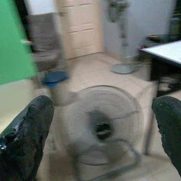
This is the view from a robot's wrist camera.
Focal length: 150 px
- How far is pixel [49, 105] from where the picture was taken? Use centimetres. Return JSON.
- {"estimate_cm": 9.0}
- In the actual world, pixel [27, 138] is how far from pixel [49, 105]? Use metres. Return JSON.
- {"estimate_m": 0.027}
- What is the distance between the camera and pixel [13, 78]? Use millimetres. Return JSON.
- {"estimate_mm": 526}
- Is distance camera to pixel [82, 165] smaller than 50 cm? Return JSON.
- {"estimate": false}
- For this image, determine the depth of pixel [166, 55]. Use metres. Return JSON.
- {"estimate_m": 0.562}
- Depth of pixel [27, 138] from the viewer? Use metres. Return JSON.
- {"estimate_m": 0.065}
